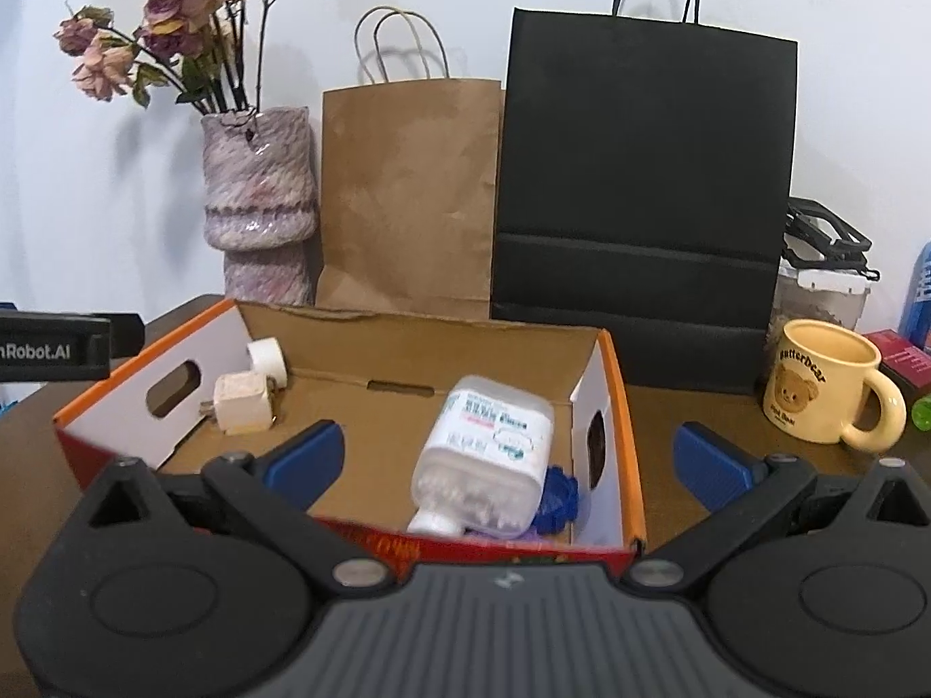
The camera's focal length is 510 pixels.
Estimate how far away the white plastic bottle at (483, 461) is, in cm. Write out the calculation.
Actual size: about 6.2 cm
Endpoints: (422, 449), (546, 474)
Size in pixels = sqrt((546 - 422)^2 + (474 - 449)^2) = 126 px
Depth = focal length * actual size / size in pixels = 510 * 6.2 / 126 = 25.1 cm
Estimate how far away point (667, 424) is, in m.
0.391
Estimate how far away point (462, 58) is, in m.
0.494
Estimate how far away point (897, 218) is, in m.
0.465
